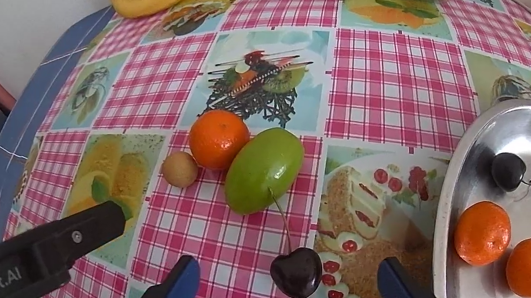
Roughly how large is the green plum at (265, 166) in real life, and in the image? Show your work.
True size ~ 5.6 cm
Edges: (233, 210), (291, 133)
Size in pixels = sqrt((291 - 233)**2 + (210 - 133)**2) = 96 px
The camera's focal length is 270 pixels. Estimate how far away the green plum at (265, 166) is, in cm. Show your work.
Distance = focal length * true size / size in pixels = 270 * 5.6 / 96 = 15.8 cm
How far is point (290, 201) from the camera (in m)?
0.168
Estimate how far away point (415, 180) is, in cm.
15.8
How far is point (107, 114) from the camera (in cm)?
23.4
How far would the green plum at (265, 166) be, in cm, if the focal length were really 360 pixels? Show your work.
Distance = focal length * true size / size in pixels = 360 * 5.6 / 96 = 21.0 cm
